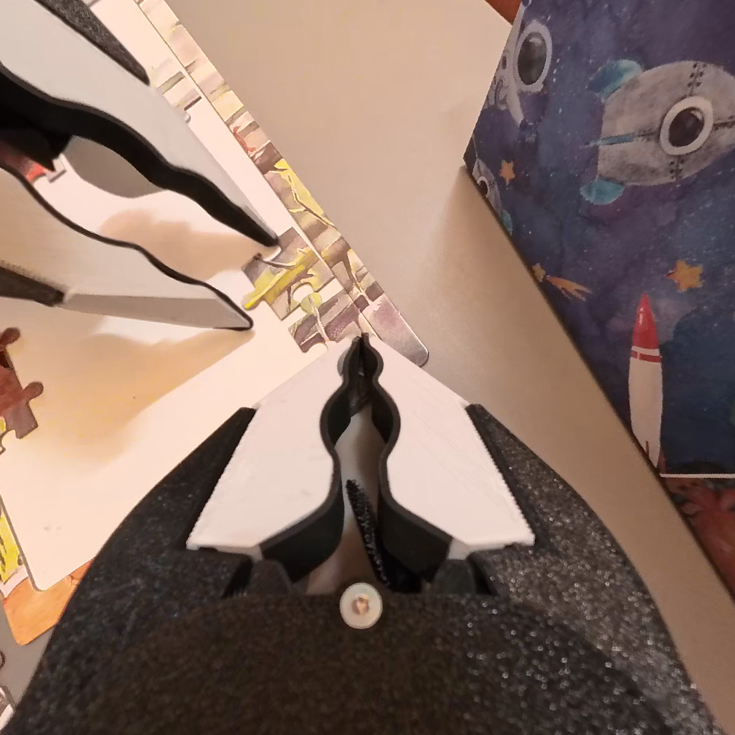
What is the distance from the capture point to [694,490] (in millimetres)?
120

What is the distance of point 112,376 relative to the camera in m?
0.171

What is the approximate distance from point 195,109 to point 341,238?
11.2 centimetres

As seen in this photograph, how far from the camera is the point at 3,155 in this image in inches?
4.96

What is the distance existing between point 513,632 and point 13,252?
140 millimetres

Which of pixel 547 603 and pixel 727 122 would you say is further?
pixel 727 122

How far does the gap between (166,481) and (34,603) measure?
0.502ft

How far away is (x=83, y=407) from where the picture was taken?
0.170 meters

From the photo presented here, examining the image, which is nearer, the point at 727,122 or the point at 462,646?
the point at 462,646

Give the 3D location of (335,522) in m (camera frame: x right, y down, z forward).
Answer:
(-0.007, 0.032, 0.074)

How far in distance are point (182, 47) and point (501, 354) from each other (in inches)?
9.31

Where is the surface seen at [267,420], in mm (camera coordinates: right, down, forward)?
(-25, 13, 91)

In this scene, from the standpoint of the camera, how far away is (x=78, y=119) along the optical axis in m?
0.111

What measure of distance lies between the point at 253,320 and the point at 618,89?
146 mm

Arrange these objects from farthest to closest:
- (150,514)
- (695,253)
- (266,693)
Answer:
1. (695,253)
2. (150,514)
3. (266,693)

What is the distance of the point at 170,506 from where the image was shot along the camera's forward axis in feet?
0.227

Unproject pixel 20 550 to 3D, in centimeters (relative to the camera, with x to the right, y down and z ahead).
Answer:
(-15.6, 8.3, 16.1)

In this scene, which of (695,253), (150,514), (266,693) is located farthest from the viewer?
(695,253)

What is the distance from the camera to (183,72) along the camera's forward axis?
0.198 metres

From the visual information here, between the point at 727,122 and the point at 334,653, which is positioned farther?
the point at 727,122

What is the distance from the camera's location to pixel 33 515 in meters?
0.163

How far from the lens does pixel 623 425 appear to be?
0.451 ft
